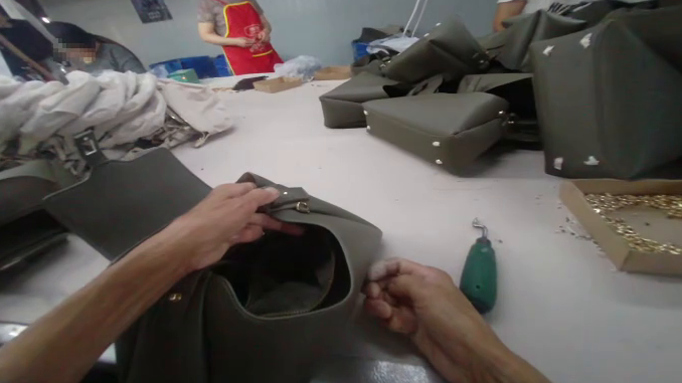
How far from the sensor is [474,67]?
27.99 inches

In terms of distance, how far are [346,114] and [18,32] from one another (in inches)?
41.70

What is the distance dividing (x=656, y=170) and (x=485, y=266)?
31.2cm

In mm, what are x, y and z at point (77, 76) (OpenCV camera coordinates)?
(-578, -332, 624)

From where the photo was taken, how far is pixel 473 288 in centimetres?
32.7

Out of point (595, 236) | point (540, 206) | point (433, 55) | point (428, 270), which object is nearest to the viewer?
point (428, 270)

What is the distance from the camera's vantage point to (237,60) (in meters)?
1.795

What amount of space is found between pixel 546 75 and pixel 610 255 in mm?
338

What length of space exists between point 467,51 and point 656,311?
653 mm

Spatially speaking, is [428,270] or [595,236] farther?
[595,236]

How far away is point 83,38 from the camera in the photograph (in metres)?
1.592

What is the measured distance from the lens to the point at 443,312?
270mm

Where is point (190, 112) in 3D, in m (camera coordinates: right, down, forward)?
(-0.404, -0.281, 0.802)

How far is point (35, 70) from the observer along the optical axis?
902mm

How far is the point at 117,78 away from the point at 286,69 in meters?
0.810

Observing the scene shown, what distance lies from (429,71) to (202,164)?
63.5 centimetres

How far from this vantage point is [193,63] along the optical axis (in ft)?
12.498

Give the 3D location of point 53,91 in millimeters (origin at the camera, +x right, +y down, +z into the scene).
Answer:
(-610, -278, 608)

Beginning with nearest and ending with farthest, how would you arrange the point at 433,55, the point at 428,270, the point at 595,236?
the point at 428,270, the point at 595,236, the point at 433,55

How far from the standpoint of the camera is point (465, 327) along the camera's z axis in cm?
26.2

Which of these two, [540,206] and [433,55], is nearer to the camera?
[540,206]

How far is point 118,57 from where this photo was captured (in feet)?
6.096

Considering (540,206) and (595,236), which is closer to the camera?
(595,236)
